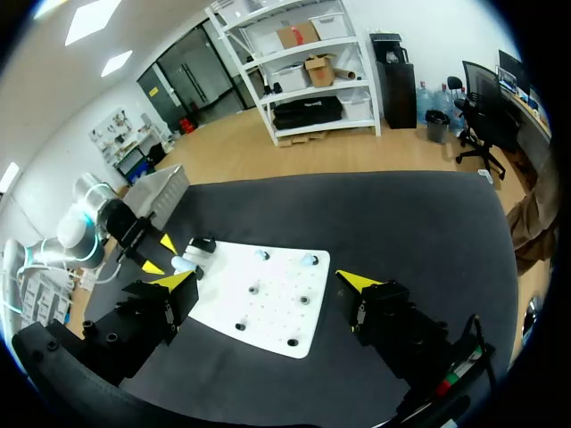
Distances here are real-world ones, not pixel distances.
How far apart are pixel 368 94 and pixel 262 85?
2.02 metres

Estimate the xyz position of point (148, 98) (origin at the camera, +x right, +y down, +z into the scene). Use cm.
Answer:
(-303.8, -267.7, 327.2)

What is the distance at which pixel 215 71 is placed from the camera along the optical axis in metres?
2.86

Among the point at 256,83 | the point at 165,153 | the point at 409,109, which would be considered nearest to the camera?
the point at 409,109

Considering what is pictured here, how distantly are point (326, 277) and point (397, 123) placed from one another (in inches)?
77.39

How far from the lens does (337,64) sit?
1.42m

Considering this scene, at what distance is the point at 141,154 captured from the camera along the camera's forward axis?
3.15 m

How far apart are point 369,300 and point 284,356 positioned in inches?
8.07

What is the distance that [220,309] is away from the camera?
0.26 meters

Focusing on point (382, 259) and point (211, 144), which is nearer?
point (382, 259)

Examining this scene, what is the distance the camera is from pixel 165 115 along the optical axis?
367.6cm

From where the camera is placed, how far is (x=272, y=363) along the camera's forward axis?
0.19m

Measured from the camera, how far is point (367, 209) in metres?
0.29

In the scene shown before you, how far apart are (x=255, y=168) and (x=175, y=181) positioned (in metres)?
1.41

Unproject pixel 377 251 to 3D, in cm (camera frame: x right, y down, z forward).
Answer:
(15.3, 6.4, 24.2)

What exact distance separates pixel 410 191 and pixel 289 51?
5.352 feet

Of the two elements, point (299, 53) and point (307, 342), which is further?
point (299, 53)

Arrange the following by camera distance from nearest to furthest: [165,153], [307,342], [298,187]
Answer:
[307,342] → [298,187] → [165,153]

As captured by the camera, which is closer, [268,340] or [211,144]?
[268,340]

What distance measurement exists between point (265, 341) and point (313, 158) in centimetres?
164.8

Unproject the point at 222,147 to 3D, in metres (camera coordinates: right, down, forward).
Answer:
(-0.746, -0.893, 2.615)

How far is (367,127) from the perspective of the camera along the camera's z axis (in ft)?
5.62

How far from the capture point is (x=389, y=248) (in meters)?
0.24
